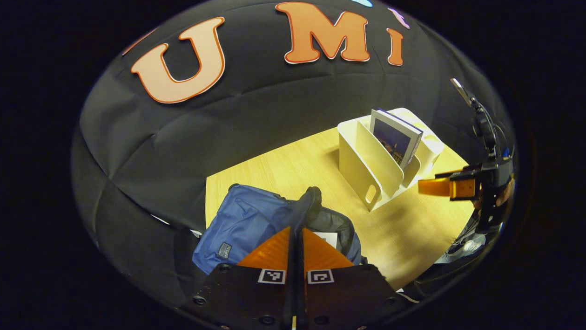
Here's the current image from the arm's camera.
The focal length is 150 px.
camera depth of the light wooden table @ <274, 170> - 0.61 metres.
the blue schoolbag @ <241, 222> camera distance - 0.33 metres.
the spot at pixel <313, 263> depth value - 0.08 metres.
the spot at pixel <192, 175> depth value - 0.57 metres.
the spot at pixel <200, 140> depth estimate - 0.49 metres.
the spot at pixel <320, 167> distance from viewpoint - 0.58 metres.
